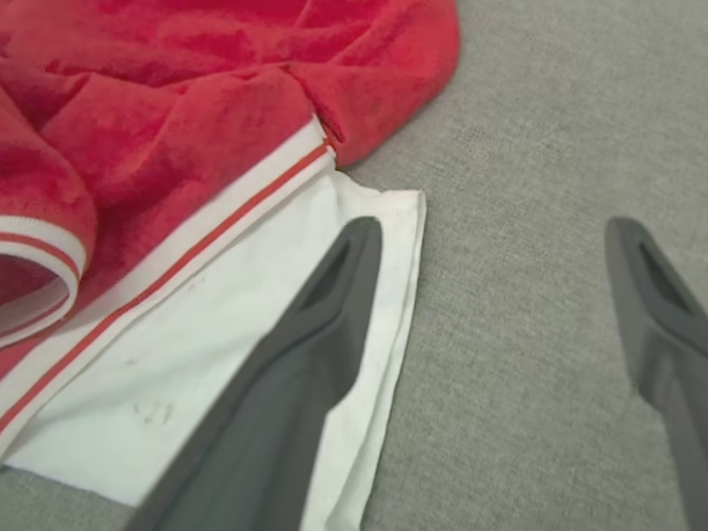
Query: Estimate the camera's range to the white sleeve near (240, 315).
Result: approx. 22.3cm
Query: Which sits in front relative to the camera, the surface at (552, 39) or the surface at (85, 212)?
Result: the surface at (85, 212)
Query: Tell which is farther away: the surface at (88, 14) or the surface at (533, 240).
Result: the surface at (88, 14)
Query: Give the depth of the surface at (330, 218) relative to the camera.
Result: approx. 22.6cm
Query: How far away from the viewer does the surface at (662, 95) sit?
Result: approx. 25.8cm
